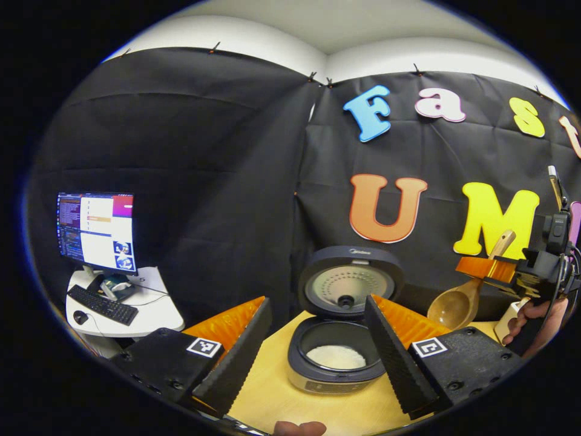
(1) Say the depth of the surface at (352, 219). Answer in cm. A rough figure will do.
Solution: 75 centimeters
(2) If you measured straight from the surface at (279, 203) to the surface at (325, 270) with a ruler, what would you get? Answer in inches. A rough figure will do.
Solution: 23 inches
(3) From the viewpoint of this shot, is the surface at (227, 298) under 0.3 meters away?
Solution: no
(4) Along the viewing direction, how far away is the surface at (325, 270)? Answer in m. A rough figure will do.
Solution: 0.33 meters
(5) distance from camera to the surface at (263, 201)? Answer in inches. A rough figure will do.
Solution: 33 inches
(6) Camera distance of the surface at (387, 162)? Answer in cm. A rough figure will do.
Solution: 68 centimeters
